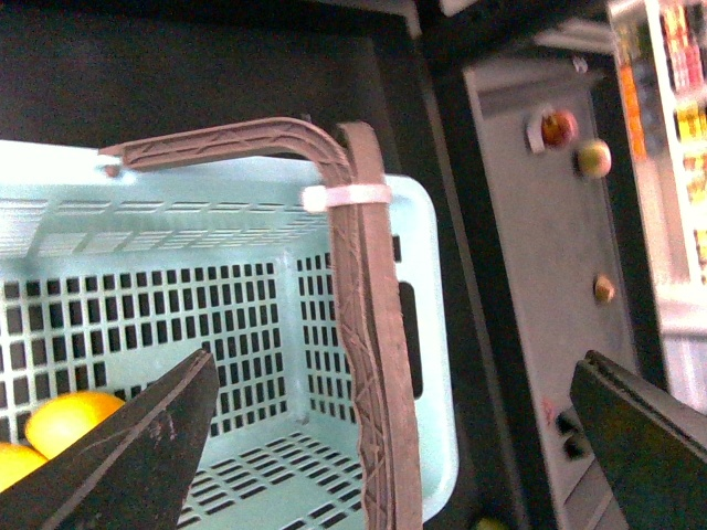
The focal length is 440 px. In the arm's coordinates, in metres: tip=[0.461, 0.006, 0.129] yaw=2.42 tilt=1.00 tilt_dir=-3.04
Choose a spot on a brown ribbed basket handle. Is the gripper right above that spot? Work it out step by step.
Brown ribbed basket handle: at (369, 317)
Where the gripper would land: (23, 333)
Gap right in the image ≈ 0.054 m
Gap up in the image ≈ 0.013 m
Image right, in the arm's axes = (cos(yaw), sin(yaw)) = (cos(2.42), sin(2.42)) = (-0.751, 0.661)
Image up, in the arm's axes = (-sin(yaw), cos(yaw)) = (-0.661, -0.751)
Move = gap right × image right + gap up × image up = 0.054 × (-0.751, 0.661) + 0.013 × (-0.661, -0.751) = (-0.049, 0.026) m
Goal = tip + move = (0.461, 0.006) + (-0.049, 0.026) = (0.412, 0.032) m
Distance to move = √((-0.049)² + 0.026²) = 0.055 m
Lined up (within 0.02 m)? 0.055 ≥ 0.02, so no
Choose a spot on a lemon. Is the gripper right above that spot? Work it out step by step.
Lemon: at (62, 420)
Where the gripper would land: (23, 333)
Gap right in the image ≈ 0.023 m
Gap up in the image ≈ -0.064 m
Image right, in the arm's axes = (cos(yaw), sin(yaw)) = (cos(2.42), sin(2.42)) = (-0.751, 0.661)
Image up, in the arm's axes = (-sin(yaw), cos(yaw)) = (-0.661, -0.751)
Move = gap right × image right + gap up × image up = 0.023 × (-0.751, 0.661) + (-0.064) × (-0.661, -0.751) = (0.025, 0.063) m
Goal = tip + move = (0.461, 0.006) + (0.025, 0.063) = (0.486, 0.069) m
Distance to move = √(0.025² + 0.063²) = 0.068 m
Lined up (within 0.02 m)? 0.068 ≥ 0.02, so no
